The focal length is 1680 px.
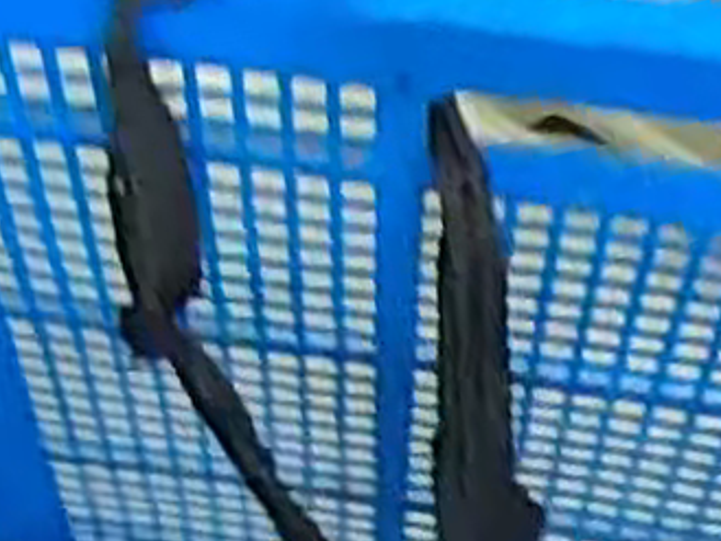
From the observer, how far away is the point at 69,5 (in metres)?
0.58

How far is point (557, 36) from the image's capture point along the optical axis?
575mm

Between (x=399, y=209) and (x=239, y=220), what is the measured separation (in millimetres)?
68

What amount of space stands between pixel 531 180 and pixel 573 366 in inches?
5.64

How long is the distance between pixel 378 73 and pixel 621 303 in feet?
0.56

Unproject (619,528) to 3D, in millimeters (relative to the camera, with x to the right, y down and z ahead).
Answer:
(130, 130, 869)

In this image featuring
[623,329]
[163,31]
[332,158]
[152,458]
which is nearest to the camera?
[163,31]

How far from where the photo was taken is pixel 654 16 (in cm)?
56.9

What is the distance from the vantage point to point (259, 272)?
2.367 feet

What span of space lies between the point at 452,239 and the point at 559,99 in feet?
0.33

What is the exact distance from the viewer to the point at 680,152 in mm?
612

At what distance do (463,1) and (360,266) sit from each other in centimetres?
16.8

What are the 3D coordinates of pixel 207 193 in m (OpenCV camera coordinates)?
(-0.062, -0.031, 0.676)

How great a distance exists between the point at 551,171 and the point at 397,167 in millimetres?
59

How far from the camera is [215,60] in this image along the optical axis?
60.1cm

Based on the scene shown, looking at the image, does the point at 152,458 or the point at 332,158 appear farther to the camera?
the point at 152,458

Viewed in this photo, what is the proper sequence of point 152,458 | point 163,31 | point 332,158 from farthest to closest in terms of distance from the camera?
point 152,458 → point 332,158 → point 163,31

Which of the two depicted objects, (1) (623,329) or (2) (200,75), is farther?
(1) (623,329)

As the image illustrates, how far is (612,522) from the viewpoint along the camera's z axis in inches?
33.94

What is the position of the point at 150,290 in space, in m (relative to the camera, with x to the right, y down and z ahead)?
(-0.090, 0.008, 0.718)

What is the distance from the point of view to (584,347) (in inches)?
29.14

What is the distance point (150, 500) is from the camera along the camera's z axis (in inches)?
37.35

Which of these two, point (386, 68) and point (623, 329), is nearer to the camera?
point (386, 68)
